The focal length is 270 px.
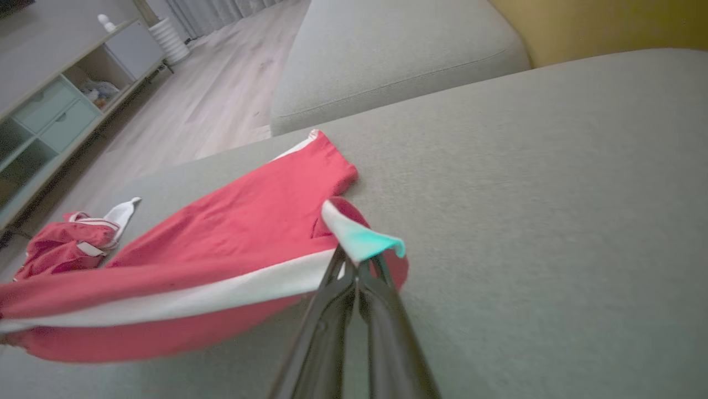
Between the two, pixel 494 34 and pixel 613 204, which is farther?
pixel 494 34

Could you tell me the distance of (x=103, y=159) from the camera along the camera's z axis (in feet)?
5.97

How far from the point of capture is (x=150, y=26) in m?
2.56

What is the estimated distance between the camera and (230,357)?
0.25 m

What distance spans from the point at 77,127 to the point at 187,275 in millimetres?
2464

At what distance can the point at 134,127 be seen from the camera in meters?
1.99

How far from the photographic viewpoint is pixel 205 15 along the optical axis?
3.10 metres

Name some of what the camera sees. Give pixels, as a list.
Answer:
- white-trimmed leg hem (359,239)

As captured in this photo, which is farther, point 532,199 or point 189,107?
point 189,107

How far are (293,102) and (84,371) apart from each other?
1.843 feet

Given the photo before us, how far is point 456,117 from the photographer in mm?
342

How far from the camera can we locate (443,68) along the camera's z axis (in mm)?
510

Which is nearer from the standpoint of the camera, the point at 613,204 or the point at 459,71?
the point at 613,204

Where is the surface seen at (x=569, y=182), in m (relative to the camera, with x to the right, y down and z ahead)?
(0.192, -0.036, 0.239)

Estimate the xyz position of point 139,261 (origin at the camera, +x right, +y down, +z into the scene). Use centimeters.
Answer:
(-24.5, 4.4, 30.5)

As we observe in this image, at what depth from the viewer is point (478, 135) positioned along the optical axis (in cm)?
30.8

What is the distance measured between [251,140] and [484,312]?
51.49 inches

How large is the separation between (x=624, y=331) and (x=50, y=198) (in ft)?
8.94
